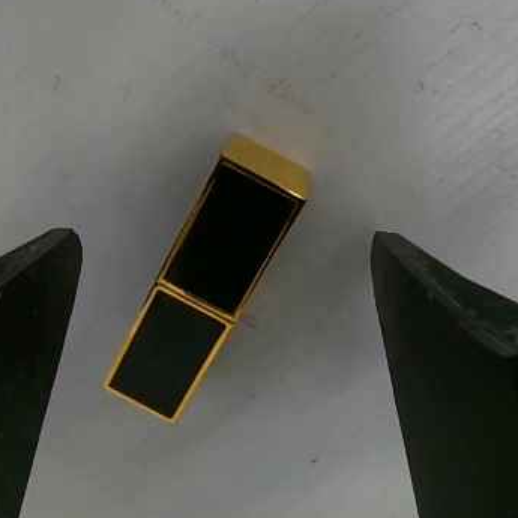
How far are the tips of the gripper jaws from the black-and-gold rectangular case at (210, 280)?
1.0 centimeters
